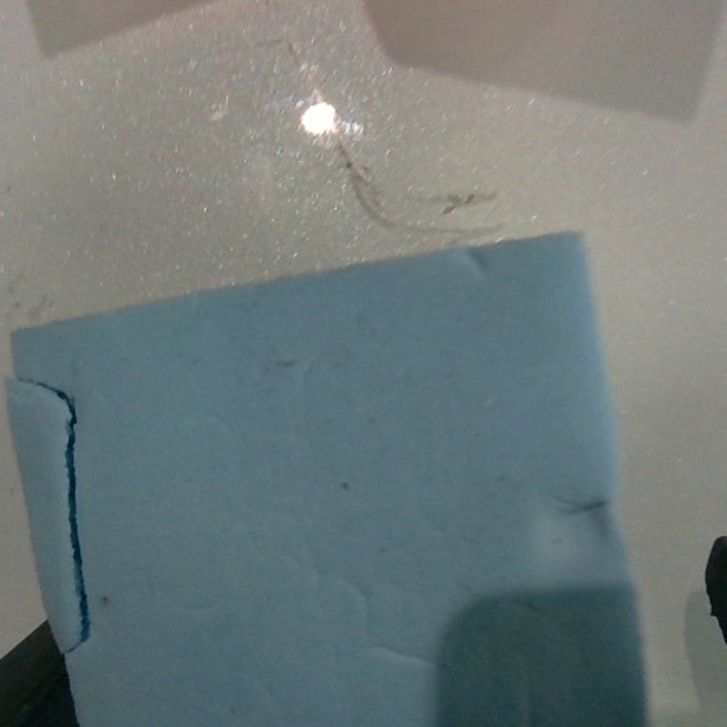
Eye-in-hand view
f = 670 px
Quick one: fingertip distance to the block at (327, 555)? About 3.9 cm straight-line.
